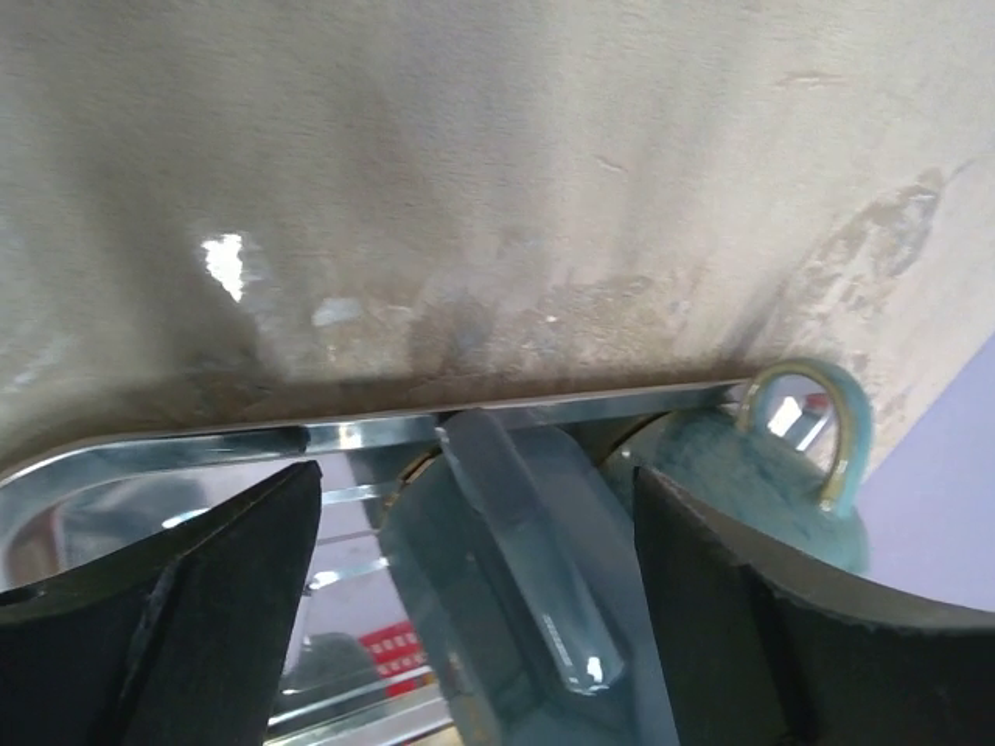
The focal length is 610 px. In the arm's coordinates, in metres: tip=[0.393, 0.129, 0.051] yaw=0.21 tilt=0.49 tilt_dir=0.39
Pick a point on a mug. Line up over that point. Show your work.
Mug: pixel (723, 457)
Where the gripper would land: (474, 477)
Offset right in the picture ≈ 0.104 m
Offset up in the picture ≈ -0.055 m, ignoring height (the point only appears above the landing spot because of the viewpoint)
Picture right, in the arm's axes = (cos(yaw), sin(yaw)) = (cos(0.21), sin(0.21)) = (0.978, 0.208)
Picture up, in the arm's axes = (-sin(yaw), cos(yaw)) = (-0.208, 0.978)
Move = offset right · picture right + offset up · picture up = 0.104 · (0.978, 0.208) + (-0.055) · (-0.208, 0.978) = (0.113, -0.032) m
New position = tip + move = (0.393, 0.129) + (0.113, -0.032) = (0.506, 0.097) m
Length of the move = √(0.113² + (-0.032)²) = 0.117 m
Lined up to begin with (within 0.02 m)? 0.117 ≥ 0.02, so no
